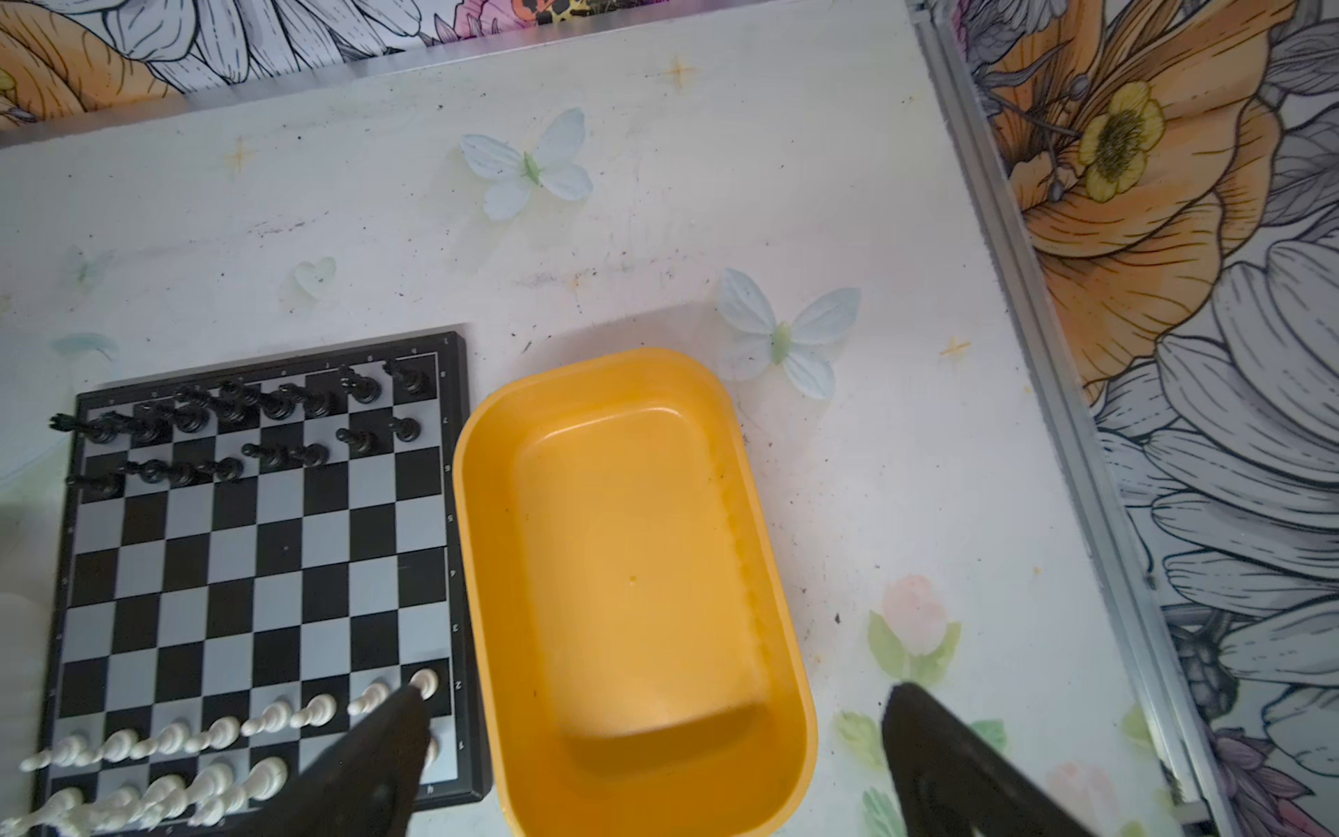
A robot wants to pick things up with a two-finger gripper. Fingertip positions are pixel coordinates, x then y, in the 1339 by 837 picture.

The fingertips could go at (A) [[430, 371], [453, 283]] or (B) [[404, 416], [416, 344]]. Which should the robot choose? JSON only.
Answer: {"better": "B", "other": "misses"}

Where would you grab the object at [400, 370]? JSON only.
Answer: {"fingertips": [[388, 418], [418, 338]]}

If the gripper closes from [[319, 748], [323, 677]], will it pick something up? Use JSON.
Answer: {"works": true}

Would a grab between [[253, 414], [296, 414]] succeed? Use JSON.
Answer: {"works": true}

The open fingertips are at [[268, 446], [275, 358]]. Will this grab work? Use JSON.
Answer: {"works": true}

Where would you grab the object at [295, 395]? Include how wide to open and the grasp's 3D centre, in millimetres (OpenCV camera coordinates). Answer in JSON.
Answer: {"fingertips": [[267, 372], [298, 425]], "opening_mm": 47, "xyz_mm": [-260, -29, 327]}

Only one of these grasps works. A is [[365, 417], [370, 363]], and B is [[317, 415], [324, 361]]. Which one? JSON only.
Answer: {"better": "A", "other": "misses"}

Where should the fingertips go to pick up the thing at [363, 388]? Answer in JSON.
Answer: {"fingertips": [[347, 359], [387, 420]]}

